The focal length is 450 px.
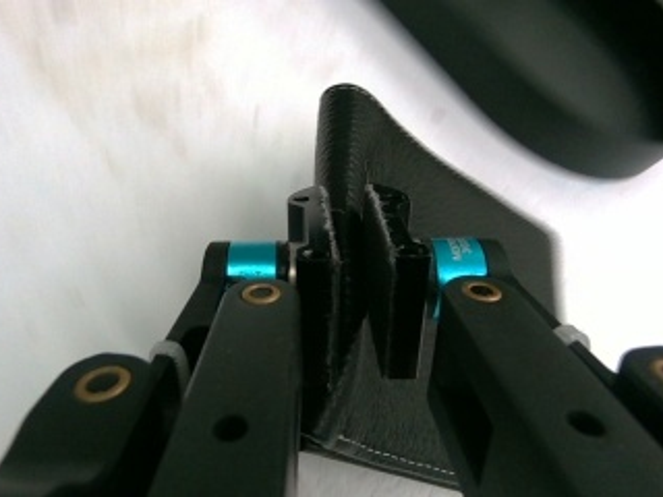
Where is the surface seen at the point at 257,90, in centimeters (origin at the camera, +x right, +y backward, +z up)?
(-3.0, -18.1, 6.4)

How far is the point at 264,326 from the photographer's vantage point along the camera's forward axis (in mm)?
69

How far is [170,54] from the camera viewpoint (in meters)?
0.17

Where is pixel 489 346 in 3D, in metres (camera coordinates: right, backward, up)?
(0.023, -0.065, -0.014)

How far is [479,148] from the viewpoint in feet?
0.69

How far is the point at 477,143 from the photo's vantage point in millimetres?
210

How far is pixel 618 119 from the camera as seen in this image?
258mm

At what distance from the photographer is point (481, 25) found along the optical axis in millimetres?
230

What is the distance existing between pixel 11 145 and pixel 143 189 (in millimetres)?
43

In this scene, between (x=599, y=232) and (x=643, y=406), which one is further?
(x=599, y=232)

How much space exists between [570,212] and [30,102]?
0.22 m

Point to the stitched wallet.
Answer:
(357,125)

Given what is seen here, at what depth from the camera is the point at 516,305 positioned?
75 millimetres

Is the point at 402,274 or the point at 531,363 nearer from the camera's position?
the point at 531,363

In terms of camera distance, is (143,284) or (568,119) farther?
(568,119)

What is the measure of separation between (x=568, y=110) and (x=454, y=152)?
4.8cm

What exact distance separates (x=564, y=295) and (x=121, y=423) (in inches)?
7.00

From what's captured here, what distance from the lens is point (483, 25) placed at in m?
0.23
